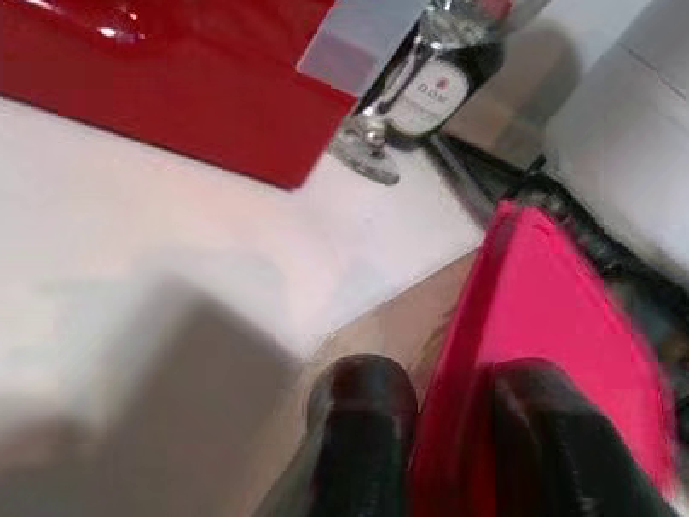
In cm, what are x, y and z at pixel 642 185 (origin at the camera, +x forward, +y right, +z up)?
(46.0, 20.1, 4.9)

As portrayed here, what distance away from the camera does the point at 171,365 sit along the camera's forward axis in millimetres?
197

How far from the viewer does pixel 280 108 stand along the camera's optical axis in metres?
0.29

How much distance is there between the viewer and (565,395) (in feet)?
0.27

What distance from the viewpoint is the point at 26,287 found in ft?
0.62

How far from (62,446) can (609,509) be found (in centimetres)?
13.1

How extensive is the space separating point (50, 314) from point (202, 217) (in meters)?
0.09

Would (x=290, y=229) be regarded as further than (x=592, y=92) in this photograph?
No

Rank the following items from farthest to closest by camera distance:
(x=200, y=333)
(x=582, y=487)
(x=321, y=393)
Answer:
1. (x=200, y=333)
2. (x=321, y=393)
3. (x=582, y=487)

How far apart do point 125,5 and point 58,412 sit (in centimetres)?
14.4

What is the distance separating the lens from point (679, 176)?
451mm

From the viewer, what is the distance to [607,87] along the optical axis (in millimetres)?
476

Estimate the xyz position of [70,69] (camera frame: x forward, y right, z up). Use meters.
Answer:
(0.240, -0.090, 0.062)

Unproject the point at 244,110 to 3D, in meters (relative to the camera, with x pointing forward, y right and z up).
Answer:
(0.280, -0.039, 0.058)

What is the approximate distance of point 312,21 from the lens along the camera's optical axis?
26.4 centimetres

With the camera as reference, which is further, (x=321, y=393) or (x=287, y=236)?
(x=287, y=236)

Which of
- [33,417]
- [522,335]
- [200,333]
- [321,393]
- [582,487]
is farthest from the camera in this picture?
[200,333]

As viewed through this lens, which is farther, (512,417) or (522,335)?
(522,335)

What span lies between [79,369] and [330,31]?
159mm

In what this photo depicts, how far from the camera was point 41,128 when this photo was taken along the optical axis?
24.9 centimetres

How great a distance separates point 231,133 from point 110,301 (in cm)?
10.5

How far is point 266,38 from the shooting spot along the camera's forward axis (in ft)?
0.86

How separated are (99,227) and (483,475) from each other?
17.2 centimetres
